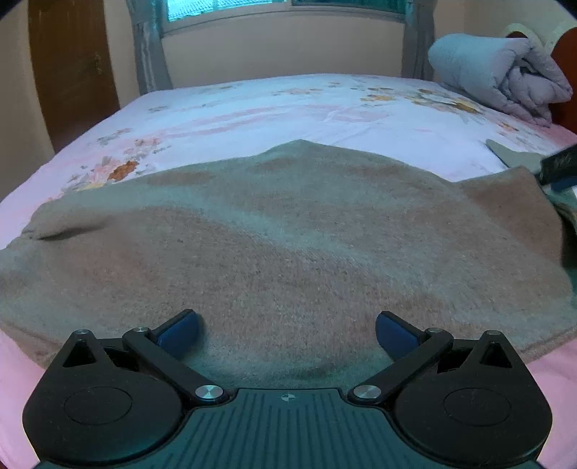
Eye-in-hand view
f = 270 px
Q1. How far from the camera would you say the surface at column 400, row 92 is in inches? Number only.
A1. 25.4

Q2. Who's closer to the camera, the surface at column 197, row 450 or the surface at column 386, row 197?
A2. surface at column 197, row 450

Q3. Which of the surface at column 62, row 218 and the surface at column 145, row 334 is at the greater distance from the camera?
A3. surface at column 62, row 218

Q4. In this picture, how far from the camera is the surface at column 372, row 285 in inches? Number only.
A4. 5.9

Q5. Can you estimate how far the surface at column 62, row 218 is from the surface at column 197, row 450 in inches? Number only.
A5. 9.3

